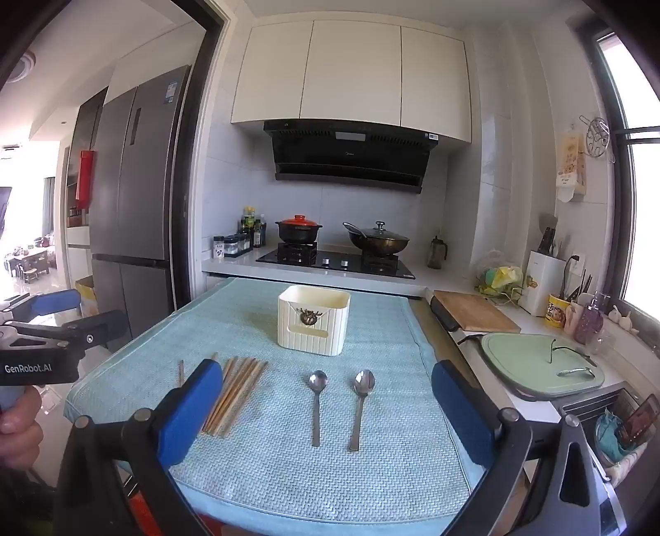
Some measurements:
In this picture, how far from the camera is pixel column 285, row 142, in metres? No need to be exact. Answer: Looks like 1.25 m.
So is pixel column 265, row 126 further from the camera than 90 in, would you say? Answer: no
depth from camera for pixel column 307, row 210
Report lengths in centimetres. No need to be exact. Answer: Roughly 156 cm.
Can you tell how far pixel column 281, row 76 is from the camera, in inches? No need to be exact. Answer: Estimated at 39 in.
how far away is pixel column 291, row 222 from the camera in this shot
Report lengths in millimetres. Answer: About 1261 mm.
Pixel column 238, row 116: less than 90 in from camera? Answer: yes
